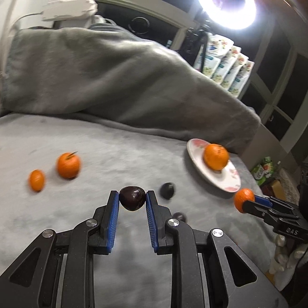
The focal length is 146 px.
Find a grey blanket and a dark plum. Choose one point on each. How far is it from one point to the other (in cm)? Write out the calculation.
Grey blanket: pixel (16, 225), depth ≈ 11.8 cm
Dark plum: pixel (132, 197), depth ≈ 11.5 cm
Offset across the image ≈ 14.5 cm
Depth offset = 11.8 - 11.5 = 0.3 cm
Straight-line distance = sqrt(offset across the image^2 + depth offset^2) = sqrt(14.5^2 + 0.3^2) = 14.5 cm
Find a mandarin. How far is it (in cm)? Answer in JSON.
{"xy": [241, 198], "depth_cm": 16.9}
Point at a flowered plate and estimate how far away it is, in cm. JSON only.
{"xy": [227, 181], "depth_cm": 31.7}
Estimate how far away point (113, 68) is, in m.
0.24
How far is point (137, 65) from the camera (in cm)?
24.3
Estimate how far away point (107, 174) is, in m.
0.23
